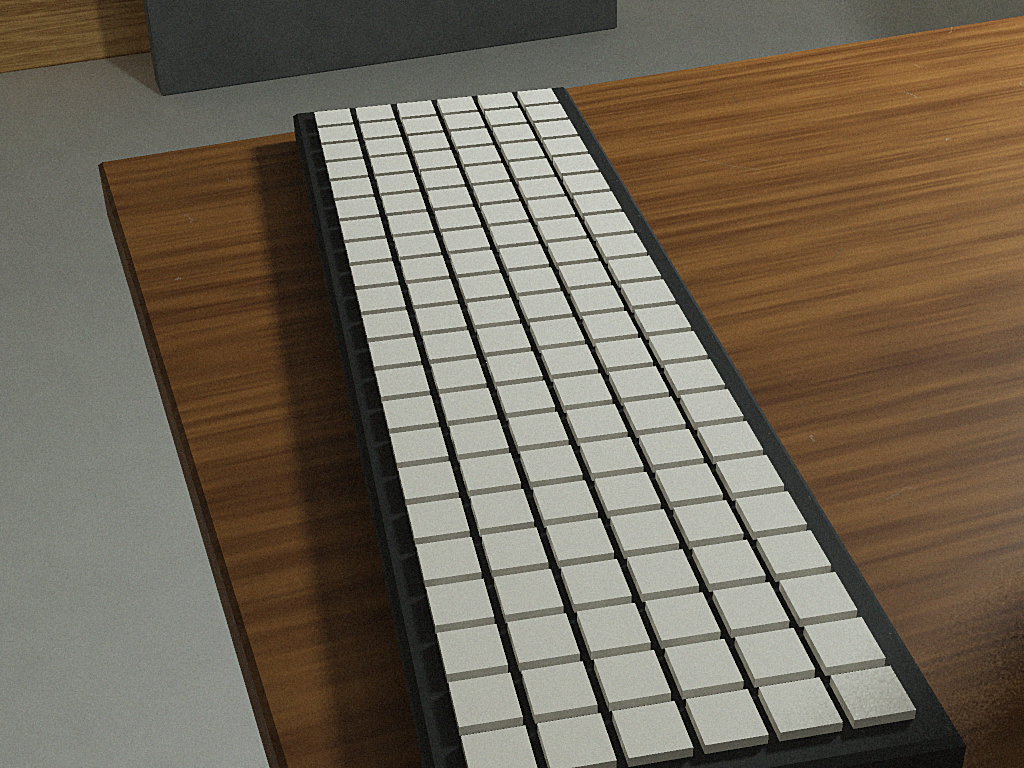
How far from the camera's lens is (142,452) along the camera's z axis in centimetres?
186.3

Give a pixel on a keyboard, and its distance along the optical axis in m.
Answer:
(580, 469), 0.468 m

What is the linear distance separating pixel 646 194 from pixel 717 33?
96.51 inches

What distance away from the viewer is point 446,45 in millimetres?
2946

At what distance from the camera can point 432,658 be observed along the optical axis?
40.4 centimetres

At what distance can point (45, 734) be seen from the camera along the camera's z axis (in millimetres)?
1472

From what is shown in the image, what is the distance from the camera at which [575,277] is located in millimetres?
569

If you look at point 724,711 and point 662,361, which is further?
point 662,361

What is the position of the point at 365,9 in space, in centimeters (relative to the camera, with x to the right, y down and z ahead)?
(-27.1, -69.3, 285.5)

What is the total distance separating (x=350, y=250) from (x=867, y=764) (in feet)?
0.985

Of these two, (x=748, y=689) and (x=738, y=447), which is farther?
(x=738, y=447)

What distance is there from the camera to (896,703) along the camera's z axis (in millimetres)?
382

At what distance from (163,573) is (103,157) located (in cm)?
113.7

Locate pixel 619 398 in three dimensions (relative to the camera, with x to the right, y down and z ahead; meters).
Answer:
(0.035, 0.005, 0.503)

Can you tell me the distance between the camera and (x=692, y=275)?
1.977ft

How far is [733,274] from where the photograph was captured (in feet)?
1.977

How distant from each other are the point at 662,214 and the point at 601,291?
10.1 centimetres
